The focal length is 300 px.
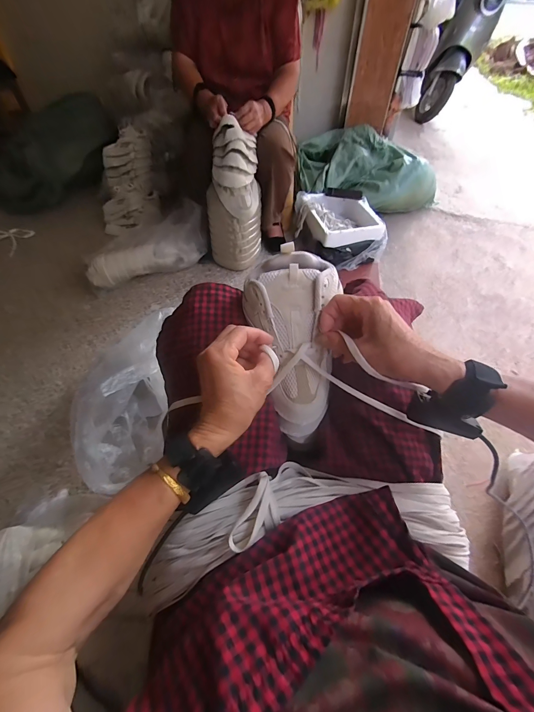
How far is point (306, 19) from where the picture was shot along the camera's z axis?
136.5cm

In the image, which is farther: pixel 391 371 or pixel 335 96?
pixel 335 96

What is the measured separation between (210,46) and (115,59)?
0.637 meters

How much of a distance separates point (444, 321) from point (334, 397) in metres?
0.959

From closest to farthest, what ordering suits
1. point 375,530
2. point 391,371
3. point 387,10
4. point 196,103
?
1. point 375,530
2. point 391,371
3. point 196,103
4. point 387,10

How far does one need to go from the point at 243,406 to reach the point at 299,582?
154mm

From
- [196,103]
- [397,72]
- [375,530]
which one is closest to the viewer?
[375,530]

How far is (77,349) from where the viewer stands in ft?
3.200

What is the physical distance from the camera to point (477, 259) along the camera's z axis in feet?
4.537

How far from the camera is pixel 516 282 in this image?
134.1 cm

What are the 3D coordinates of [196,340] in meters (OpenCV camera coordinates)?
(-0.089, -0.020, 0.375)

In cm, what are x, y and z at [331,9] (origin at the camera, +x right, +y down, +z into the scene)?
(28.7, -153.3, 131.2)

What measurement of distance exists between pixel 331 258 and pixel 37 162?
1.455 metres

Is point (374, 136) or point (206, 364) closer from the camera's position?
point (206, 364)

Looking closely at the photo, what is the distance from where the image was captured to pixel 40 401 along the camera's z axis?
860mm

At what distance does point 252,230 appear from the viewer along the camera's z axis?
1.139 metres

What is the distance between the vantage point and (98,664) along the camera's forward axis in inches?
16.79

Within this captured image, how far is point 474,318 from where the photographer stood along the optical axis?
1178 mm

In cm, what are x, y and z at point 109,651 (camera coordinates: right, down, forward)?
(-23.2, 43.4, 43.6)

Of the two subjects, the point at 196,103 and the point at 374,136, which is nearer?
the point at 196,103

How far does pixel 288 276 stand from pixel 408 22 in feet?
6.096

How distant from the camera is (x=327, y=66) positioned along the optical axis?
57.68 inches

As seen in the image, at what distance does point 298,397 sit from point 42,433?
788 millimetres
